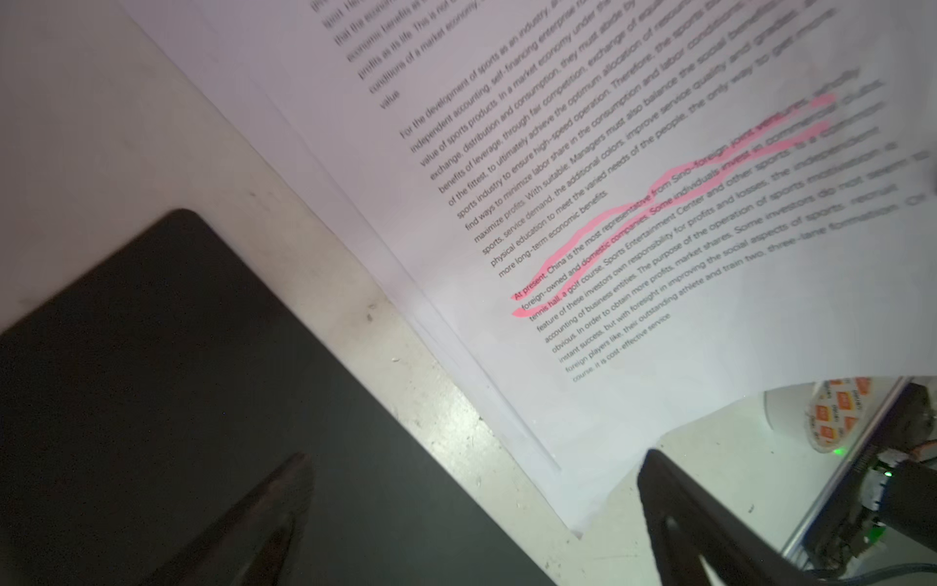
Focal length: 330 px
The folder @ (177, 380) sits 11.4 centimetres from the gripper's fingertips.
